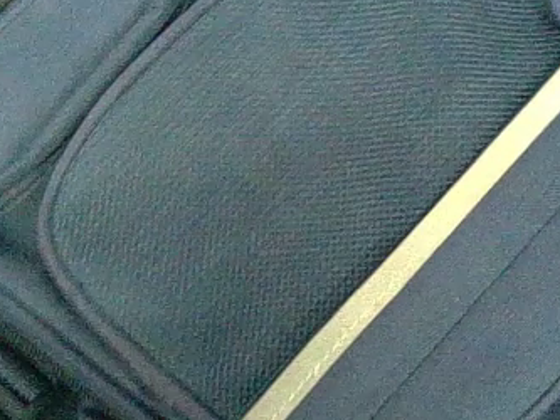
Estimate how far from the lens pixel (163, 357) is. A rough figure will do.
About 18 centimetres
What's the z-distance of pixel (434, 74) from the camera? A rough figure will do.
About 20 centimetres
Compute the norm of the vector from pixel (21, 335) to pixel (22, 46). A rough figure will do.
About 9 centimetres
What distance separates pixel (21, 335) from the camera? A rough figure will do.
About 21 centimetres
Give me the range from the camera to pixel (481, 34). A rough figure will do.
About 21 centimetres
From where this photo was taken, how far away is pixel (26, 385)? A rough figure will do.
About 21 centimetres
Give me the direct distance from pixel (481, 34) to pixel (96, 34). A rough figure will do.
About 12 centimetres
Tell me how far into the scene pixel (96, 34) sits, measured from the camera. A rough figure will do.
About 22 centimetres
